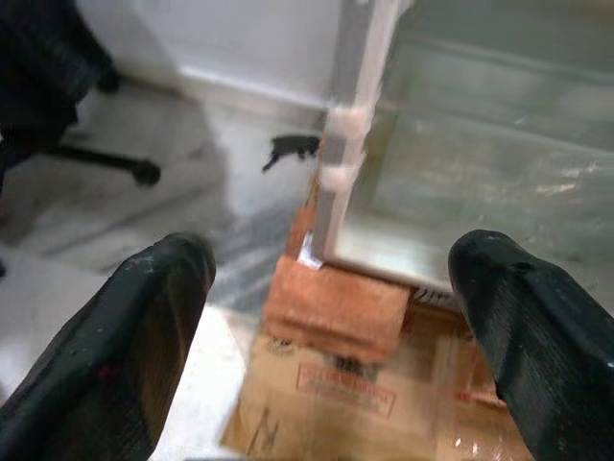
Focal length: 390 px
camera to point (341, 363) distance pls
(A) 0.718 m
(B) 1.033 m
A
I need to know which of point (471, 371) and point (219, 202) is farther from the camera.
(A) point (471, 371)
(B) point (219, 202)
B
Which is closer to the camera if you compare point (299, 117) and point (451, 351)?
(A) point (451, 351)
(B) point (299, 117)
A
